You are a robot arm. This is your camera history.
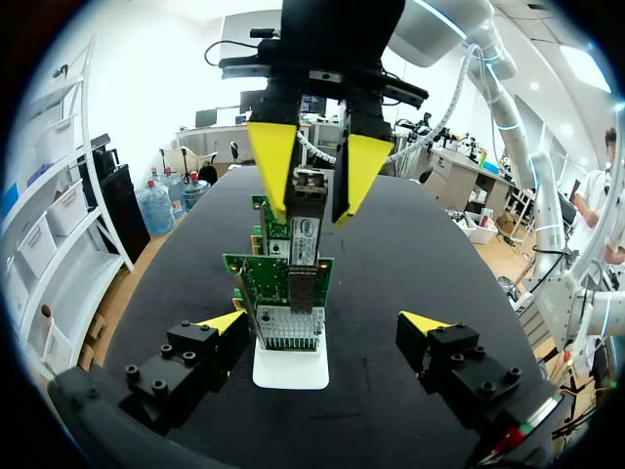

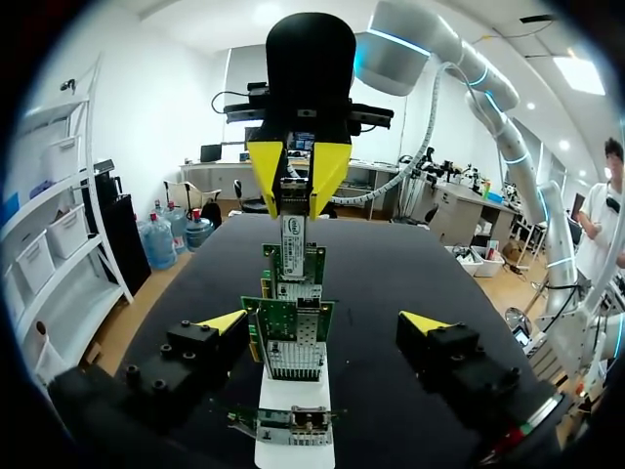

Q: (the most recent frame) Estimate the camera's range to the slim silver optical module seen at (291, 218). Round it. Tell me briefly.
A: About 13cm from the camera.
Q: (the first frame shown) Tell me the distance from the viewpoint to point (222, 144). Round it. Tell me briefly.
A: Around 267cm.
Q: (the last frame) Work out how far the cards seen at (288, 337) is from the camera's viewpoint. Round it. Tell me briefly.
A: 15cm.
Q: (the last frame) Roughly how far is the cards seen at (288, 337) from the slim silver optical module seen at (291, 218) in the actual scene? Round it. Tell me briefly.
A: Approximately 9cm.
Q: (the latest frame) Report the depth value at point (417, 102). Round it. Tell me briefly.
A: About 230cm.
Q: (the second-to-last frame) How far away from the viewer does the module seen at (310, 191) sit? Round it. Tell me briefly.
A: 9cm from the camera.
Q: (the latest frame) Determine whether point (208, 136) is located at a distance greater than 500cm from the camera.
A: no
